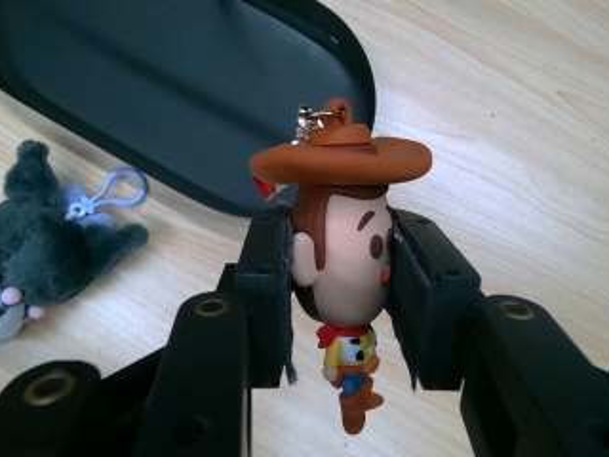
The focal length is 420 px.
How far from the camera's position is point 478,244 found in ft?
0.964

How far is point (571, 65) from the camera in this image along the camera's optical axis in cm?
30.2

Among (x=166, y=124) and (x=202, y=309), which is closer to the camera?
(x=202, y=309)

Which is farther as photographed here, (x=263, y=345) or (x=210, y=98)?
(x=210, y=98)

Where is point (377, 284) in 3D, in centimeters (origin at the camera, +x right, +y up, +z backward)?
(1.7, -1.3, -9.4)

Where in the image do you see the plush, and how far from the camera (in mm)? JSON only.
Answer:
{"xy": [35, 258], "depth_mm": 242}

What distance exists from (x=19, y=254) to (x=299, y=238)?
0.222 metres

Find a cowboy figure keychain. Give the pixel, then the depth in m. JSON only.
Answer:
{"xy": [345, 248], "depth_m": 0.091}

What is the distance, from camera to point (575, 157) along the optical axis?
298 millimetres

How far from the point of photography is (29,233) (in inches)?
9.57

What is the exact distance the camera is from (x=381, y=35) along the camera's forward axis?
301 mm

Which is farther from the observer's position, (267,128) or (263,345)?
(267,128)

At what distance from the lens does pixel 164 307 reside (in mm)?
288

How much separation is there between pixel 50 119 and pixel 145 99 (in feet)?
0.227

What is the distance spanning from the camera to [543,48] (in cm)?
30.3

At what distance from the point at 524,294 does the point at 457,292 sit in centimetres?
25.6

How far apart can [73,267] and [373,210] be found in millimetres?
226

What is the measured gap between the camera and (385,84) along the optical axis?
299mm

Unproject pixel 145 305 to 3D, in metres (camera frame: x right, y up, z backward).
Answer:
(-0.110, -0.054, -0.288)
